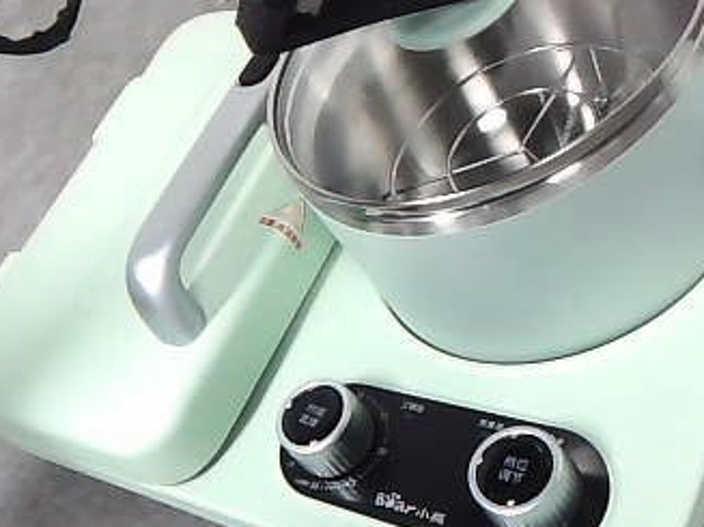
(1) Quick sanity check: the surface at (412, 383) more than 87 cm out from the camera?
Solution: No.
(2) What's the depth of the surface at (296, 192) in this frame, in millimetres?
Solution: Roughly 424 mm.
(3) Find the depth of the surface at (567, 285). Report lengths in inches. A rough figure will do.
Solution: Roughly 13 in.
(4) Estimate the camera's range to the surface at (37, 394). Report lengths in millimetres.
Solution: Roughly 422 mm.
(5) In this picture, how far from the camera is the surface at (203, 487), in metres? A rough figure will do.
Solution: Roughly 0.39 m.
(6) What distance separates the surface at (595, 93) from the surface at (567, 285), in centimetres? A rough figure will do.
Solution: Roughly 7 cm.
